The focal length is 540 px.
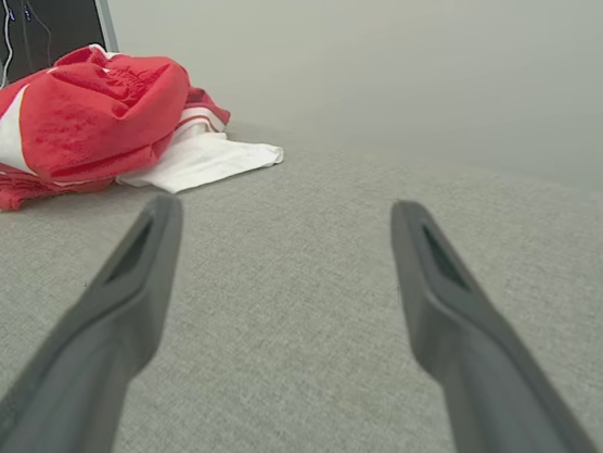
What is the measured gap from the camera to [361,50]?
723 mm

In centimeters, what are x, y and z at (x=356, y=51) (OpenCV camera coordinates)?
(7.7, -24.6, 72.9)

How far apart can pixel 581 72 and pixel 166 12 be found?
2.212 ft

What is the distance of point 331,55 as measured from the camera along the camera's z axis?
2.480 ft

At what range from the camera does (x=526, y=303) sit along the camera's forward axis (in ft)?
0.85

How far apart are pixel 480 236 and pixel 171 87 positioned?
0.818 ft

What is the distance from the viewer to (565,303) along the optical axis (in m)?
0.26

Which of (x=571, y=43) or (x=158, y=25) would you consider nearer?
(x=571, y=43)

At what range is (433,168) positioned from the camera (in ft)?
1.35

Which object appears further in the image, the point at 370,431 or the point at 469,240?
the point at 469,240

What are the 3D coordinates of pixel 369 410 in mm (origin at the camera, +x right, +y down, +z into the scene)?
(27, 72, 216)

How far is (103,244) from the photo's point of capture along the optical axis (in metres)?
0.34

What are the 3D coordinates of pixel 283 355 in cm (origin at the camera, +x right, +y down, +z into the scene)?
(-0.8, 5.8, 24.4)

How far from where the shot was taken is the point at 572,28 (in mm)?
561

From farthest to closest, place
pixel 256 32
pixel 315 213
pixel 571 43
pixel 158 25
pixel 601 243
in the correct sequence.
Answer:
pixel 158 25 → pixel 256 32 → pixel 571 43 → pixel 315 213 → pixel 601 243

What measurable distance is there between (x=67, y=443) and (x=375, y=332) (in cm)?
19.9

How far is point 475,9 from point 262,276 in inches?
18.95

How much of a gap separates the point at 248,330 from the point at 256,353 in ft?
0.05

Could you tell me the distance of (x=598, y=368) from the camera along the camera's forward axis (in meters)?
0.22

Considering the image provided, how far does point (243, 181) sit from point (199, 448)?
0.23m

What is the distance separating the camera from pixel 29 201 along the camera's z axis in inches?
16.11

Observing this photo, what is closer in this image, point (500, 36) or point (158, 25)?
point (500, 36)

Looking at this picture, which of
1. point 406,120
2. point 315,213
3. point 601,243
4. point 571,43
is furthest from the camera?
point 406,120
